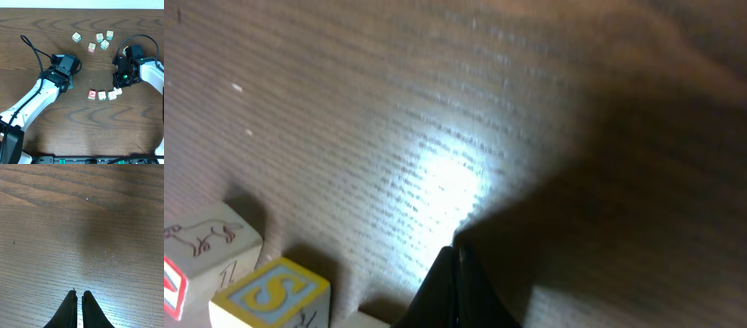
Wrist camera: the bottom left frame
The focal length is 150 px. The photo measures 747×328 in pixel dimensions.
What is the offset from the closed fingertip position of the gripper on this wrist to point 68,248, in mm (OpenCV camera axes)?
(-14, -31, 79)

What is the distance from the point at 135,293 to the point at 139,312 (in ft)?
0.069

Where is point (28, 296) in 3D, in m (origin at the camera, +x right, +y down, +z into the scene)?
(-0.065, 0.062, 0.179)

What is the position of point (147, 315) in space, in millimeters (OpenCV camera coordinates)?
(73, 76, 164)

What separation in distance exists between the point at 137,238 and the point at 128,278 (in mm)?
46

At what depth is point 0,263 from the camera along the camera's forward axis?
183mm

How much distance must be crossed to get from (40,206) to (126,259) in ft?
0.389

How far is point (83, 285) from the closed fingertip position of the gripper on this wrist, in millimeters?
78

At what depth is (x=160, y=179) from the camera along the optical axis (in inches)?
6.43

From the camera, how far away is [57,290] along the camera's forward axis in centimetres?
17.5

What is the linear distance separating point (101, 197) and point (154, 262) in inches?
3.68

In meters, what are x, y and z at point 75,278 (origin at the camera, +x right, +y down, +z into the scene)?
(-0.008, 0.038, 0.173)

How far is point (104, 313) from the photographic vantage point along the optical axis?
0.169 metres

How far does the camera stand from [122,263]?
0.549 feet

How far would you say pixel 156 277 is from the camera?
16.3 centimetres

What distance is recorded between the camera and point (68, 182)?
175 mm

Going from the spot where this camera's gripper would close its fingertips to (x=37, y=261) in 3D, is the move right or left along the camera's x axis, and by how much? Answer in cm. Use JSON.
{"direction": "left", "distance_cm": 5.1}

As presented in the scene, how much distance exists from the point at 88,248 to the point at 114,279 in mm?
45

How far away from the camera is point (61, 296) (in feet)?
0.572

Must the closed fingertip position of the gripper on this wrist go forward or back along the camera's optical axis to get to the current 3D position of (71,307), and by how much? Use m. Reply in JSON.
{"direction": "back", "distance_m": 0.025}

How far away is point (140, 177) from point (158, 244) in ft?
0.255

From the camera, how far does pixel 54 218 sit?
0.577 ft
